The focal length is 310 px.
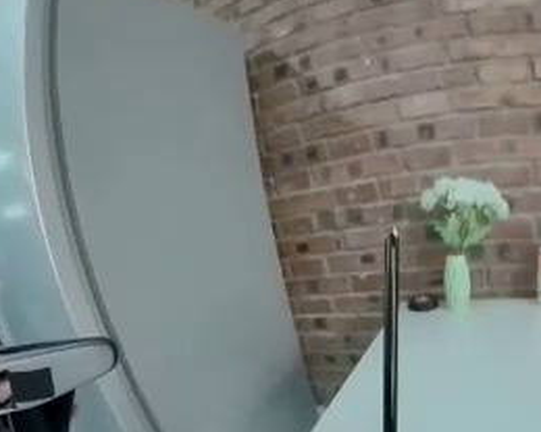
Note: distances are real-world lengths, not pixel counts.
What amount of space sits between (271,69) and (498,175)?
0.652m

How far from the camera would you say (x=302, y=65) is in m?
0.866

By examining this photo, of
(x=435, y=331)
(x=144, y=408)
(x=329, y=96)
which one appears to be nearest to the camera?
(x=144, y=408)

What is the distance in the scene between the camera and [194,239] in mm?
657

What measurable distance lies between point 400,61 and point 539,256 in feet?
1.820

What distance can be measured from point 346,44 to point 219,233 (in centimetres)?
54.7

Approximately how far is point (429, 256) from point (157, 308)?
23.91 inches

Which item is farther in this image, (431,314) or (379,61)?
(379,61)

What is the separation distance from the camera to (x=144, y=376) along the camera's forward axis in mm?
487

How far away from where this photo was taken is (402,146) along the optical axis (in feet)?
2.410

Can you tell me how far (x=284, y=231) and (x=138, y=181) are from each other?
0.464 m

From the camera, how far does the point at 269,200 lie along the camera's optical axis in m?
0.963

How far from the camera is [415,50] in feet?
2.300

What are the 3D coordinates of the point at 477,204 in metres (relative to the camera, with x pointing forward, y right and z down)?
(0.538, 0.388, -0.046)

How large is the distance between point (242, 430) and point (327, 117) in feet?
2.568

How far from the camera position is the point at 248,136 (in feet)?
2.837

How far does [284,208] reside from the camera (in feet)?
3.077

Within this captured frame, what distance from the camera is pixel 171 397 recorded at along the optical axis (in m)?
0.513

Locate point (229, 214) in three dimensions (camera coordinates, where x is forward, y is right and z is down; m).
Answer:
(0.759, -0.090, -0.003)

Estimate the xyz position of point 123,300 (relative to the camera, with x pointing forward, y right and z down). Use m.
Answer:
(0.505, -0.236, 0.117)

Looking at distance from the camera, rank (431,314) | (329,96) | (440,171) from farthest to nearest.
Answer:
(329,96)
(440,171)
(431,314)

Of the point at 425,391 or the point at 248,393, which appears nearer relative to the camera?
the point at 425,391

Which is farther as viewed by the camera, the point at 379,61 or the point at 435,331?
the point at 379,61
